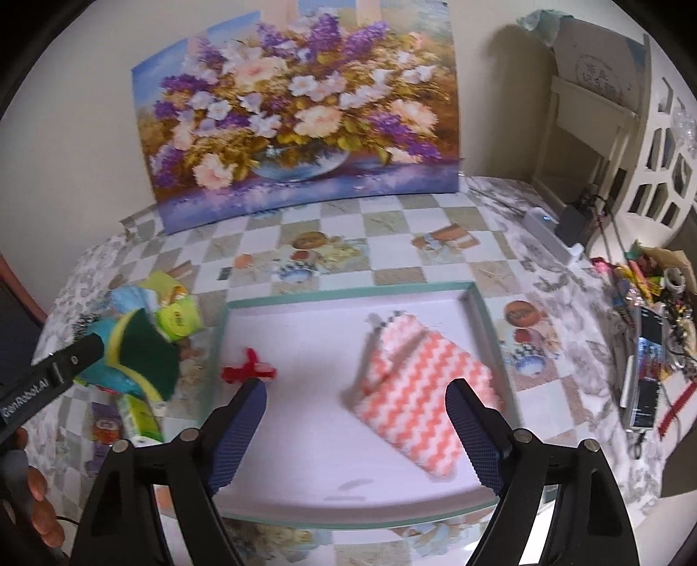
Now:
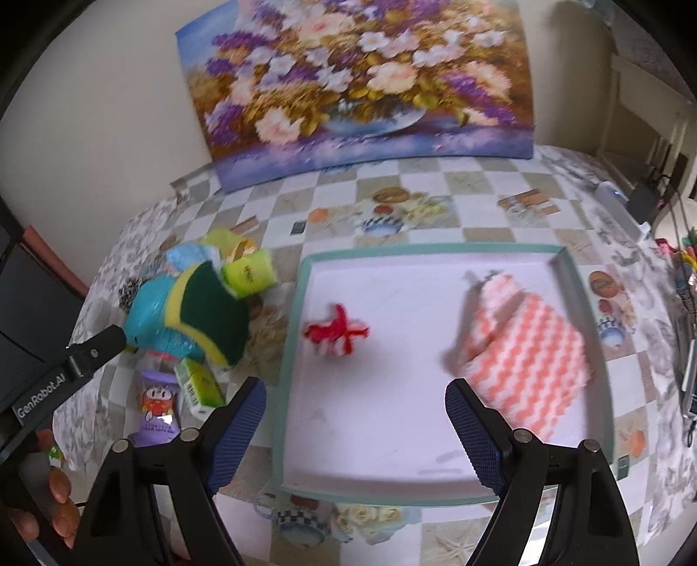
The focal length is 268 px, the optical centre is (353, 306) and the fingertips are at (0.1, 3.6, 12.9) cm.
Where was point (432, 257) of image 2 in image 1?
[337, 302]
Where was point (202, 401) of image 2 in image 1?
[140, 432]
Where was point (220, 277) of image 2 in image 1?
[154, 321]
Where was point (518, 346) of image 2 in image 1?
[412, 384]
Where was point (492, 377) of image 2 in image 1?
[382, 415]
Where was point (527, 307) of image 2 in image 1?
[425, 346]
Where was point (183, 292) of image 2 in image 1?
[122, 335]
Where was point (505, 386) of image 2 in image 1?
[396, 423]
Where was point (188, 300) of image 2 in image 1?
[126, 343]
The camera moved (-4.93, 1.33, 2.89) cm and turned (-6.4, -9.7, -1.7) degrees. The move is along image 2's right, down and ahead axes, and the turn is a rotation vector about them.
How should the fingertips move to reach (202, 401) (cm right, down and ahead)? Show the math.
Same point in image 1: (140, 432)
Lens distortion: too large to triangulate
Estimated depth ≈ 20.4 cm
Right of the camera ≈ -13.7 cm
Down from the camera ≈ 8.6 cm
From the fingertips = (right, down, depth) − fingertips = (-13.7, 8.6, 20.4) − (0.1, 3.6, 12.9) = (-13.8, 5.0, 7.5) cm
Between the fingers? no
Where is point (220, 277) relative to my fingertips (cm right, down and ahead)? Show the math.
Same point in image 1: (154, 321)
Lens distortion: too large to triangulate
Estimated depth ≈ 28.8 cm
Right of the camera ≈ -15.7 cm
Down from the camera ≈ -3.5 cm
From the fingertips = (right, down, depth) − fingertips = (-15.7, -3.5, 28.8) − (0.1, 3.6, 12.9) = (-15.8, -7.1, 15.9) cm
Between the fingers? no
